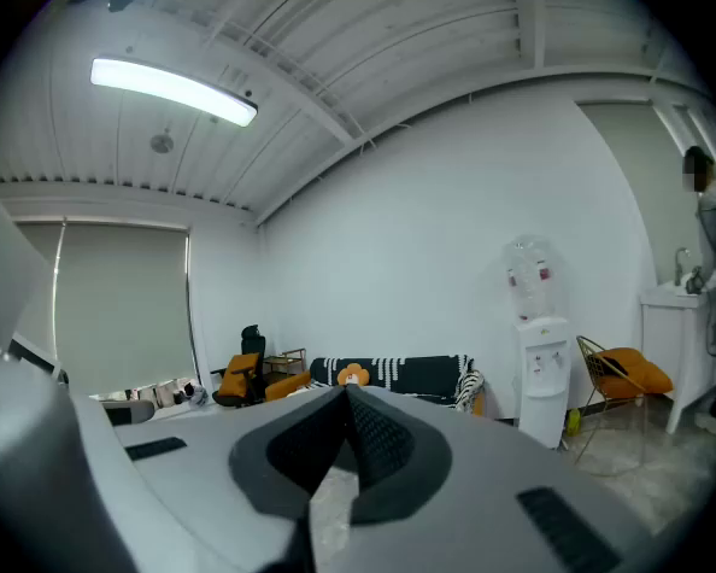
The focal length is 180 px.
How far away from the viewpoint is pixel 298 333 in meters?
2.132

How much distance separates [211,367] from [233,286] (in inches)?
41.98

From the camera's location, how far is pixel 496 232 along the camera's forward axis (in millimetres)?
1079

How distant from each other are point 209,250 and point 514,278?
3.072 meters

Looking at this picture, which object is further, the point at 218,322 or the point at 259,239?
the point at 259,239

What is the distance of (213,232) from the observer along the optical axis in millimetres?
2051

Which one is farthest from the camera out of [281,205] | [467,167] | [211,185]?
[281,205]

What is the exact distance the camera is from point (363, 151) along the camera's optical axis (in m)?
1.689

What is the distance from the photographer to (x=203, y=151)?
49.17 inches

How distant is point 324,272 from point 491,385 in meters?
1.785

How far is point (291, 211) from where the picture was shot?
2.302 meters

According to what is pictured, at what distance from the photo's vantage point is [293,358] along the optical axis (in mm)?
2015

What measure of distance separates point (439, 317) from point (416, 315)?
6.93 inches

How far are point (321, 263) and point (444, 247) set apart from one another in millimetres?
1232

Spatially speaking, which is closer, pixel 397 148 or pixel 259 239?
pixel 397 148

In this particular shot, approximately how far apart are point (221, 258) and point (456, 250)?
8.765 ft

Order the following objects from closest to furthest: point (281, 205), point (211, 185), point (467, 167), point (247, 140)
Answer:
1. point (467, 167)
2. point (247, 140)
3. point (211, 185)
4. point (281, 205)

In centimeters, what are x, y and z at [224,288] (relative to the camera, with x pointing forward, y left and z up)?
(203.7, 172.4, -1.2)

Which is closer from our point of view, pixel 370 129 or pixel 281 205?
pixel 370 129

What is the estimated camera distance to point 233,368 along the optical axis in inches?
63.64

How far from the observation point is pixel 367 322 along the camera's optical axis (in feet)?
5.304

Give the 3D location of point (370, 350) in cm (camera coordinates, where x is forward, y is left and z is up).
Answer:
(158.4, -11.7, -57.6)

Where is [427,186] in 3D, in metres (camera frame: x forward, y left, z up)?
(1.344, -0.562, 0.812)
